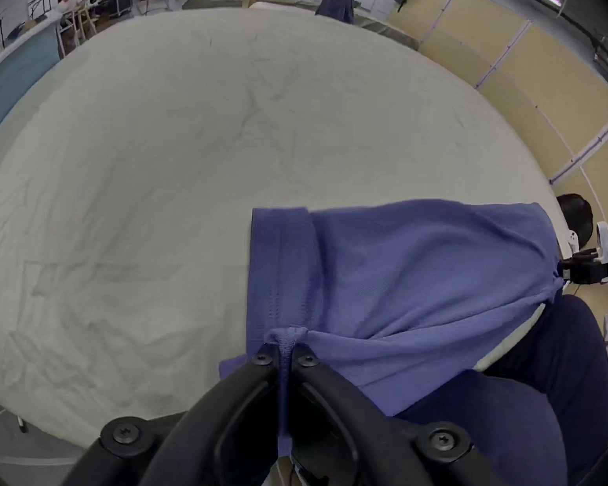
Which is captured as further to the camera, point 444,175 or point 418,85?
point 418,85

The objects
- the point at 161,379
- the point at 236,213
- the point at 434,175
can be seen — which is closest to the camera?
the point at 161,379

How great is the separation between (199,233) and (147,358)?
0.304 feet

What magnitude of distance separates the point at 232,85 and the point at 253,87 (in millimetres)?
27

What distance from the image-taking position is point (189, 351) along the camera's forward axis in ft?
0.378

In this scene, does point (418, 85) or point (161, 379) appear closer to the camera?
point (161, 379)

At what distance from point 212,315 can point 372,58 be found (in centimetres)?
62.0

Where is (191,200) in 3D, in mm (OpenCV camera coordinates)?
(-84, -32, 152)

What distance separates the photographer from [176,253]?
134 millimetres

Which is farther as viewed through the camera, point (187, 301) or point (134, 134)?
point (134, 134)

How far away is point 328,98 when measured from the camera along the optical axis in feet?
0.844

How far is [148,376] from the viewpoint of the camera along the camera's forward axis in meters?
0.101

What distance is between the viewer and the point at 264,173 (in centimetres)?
17.9

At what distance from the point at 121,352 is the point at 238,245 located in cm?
11.1

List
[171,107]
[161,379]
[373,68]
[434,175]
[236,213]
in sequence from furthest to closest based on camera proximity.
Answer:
1. [373,68]
2. [434,175]
3. [171,107]
4. [236,213]
5. [161,379]

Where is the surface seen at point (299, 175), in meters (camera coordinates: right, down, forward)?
(-0.004, -0.058, 0.187)

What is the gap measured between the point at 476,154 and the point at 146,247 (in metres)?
0.530

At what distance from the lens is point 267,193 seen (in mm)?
171

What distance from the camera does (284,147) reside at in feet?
0.648

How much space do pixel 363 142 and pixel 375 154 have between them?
20 mm

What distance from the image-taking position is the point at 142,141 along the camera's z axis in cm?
16.2

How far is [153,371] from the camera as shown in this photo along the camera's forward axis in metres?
0.103

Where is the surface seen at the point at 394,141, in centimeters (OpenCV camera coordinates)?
(11.7, -12.9, 25.4)
